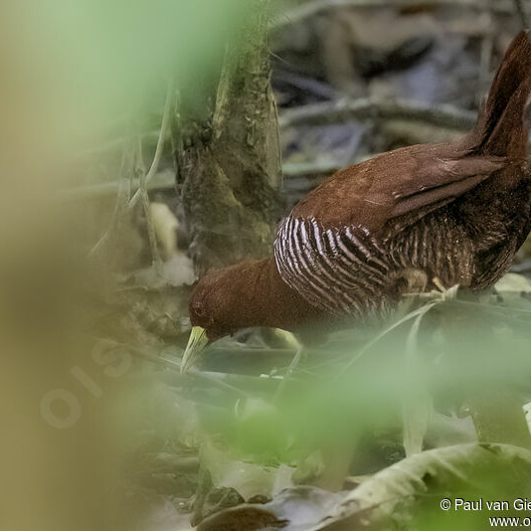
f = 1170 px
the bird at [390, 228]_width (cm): 9.0
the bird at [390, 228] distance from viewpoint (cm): 73.7
